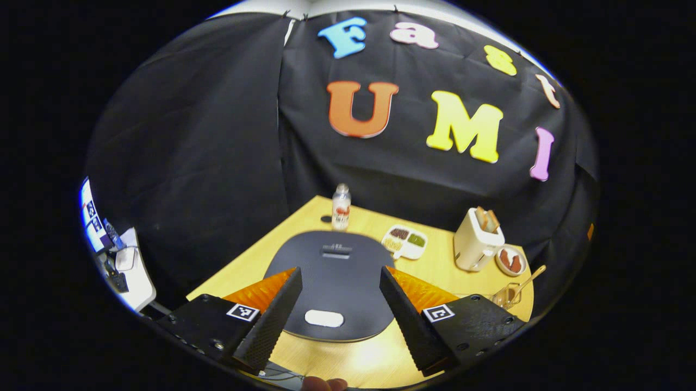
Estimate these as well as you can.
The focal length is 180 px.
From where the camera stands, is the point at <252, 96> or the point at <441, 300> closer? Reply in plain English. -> Checking the point at <252, 96> against the point at <441, 300>, the one with less depth is the point at <441, 300>.
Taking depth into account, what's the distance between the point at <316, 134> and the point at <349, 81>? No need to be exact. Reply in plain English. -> Going straight from the point at <316, 134> to the point at <349, 81> covers 32 cm.
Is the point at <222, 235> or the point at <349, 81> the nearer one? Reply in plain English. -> Of the two, the point at <222, 235> and the point at <349, 81>, the one nearest the camera is the point at <349, 81>.
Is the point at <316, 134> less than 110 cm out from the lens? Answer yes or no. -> yes
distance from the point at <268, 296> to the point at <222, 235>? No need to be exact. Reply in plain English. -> Going straight from the point at <268, 296> to the point at <222, 235> covers 89 cm.
